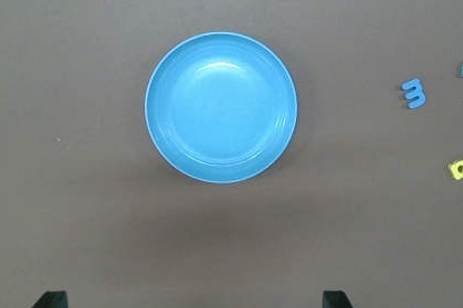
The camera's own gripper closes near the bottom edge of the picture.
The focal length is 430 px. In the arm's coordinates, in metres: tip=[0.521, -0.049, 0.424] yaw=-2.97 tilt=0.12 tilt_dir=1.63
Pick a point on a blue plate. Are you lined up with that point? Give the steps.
Blue plate: pixel (222, 97)
Going straight down, the gripper lands at: (220, 118)
Gap right in the picture ≈ 0.003 m
Gap up in the picture ≈ 0.029 m
Picture right, in the arm's axes = (cos(yaw), sin(yaw)) = (cos(-2.97), sin(-2.97)) = (-0.985, -0.171)
Picture up, in the arm's axes = (-sin(yaw), cos(yaw)) = (0.171, -0.985)
Move = gap right · picture right + gap up · picture up = 0.003 · (-0.985, -0.171) + 0.029 · (0.171, -0.985) = (0.002, -0.029) m
Target = tip + move = (0.521, -0.049) + (0.002, -0.029) = (0.523, -0.078) m
Distance to move = √(0.002² + (-0.029)²) = 0.029 m
Lined up (within 0.02 m)? 0.029 ≥ 0.02, so no
